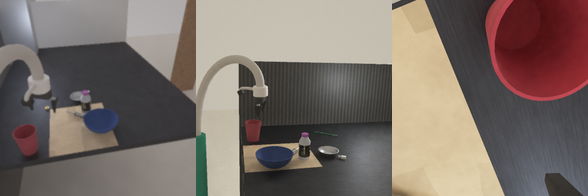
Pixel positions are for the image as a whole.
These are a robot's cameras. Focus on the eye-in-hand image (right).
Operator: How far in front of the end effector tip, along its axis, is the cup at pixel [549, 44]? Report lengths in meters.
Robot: 0.131m
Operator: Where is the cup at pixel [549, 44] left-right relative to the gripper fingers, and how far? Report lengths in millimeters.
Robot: 82mm to the right
